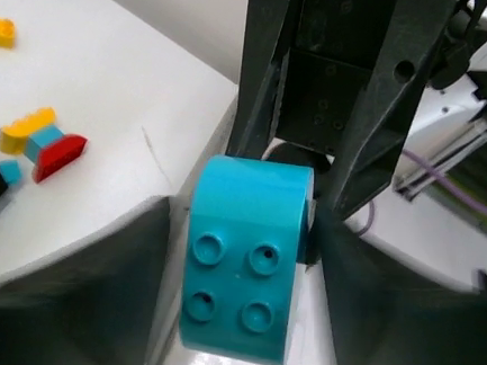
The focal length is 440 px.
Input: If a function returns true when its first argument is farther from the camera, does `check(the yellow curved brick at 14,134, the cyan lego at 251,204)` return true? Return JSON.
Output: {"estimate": "yes"}
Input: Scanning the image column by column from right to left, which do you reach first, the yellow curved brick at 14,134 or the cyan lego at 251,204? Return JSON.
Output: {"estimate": "the cyan lego"}
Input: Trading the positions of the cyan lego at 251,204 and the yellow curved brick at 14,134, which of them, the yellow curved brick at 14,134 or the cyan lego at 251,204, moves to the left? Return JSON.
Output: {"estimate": "the cyan lego"}
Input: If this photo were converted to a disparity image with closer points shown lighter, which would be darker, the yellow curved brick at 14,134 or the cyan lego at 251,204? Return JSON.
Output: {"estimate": "the yellow curved brick"}
